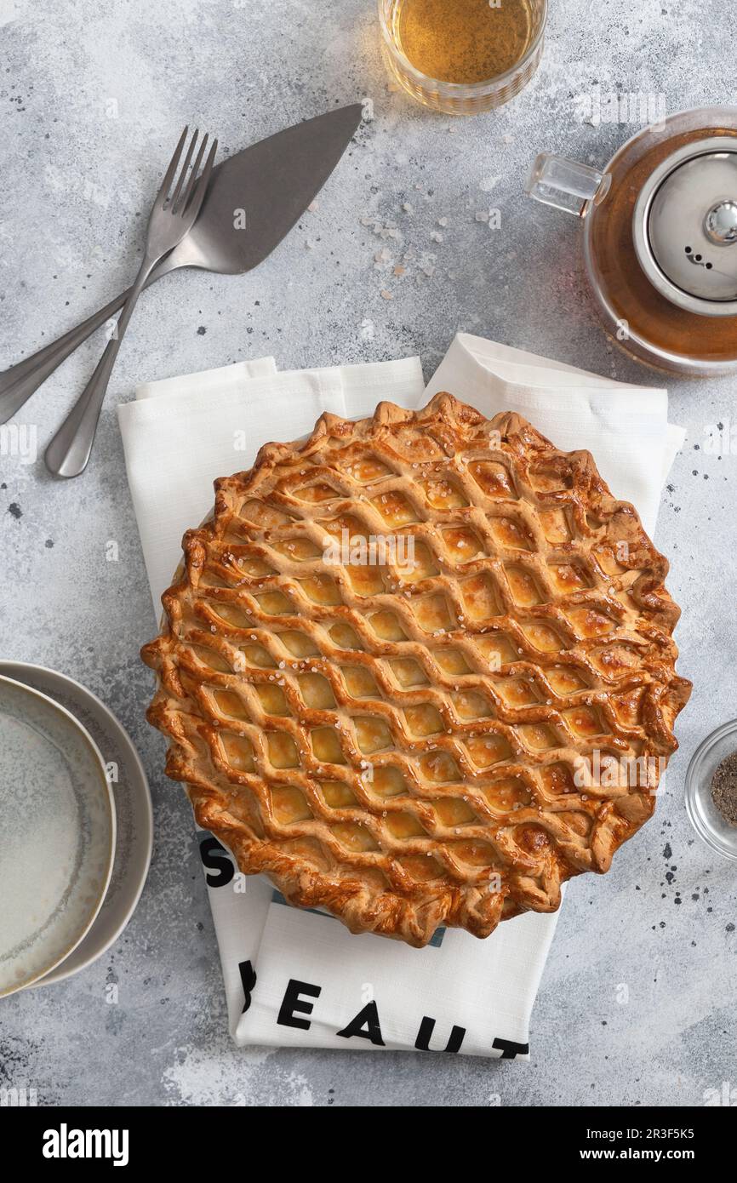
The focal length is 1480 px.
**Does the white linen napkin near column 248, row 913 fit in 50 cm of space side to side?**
Yes

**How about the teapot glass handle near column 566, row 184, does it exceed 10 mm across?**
Yes

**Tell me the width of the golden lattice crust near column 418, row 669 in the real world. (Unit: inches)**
I'd estimate 10 in.

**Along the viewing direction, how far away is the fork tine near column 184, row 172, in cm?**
78 cm, roughly.

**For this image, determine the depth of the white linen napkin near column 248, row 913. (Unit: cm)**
77 cm from the camera.

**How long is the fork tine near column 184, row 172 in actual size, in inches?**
around 2 in

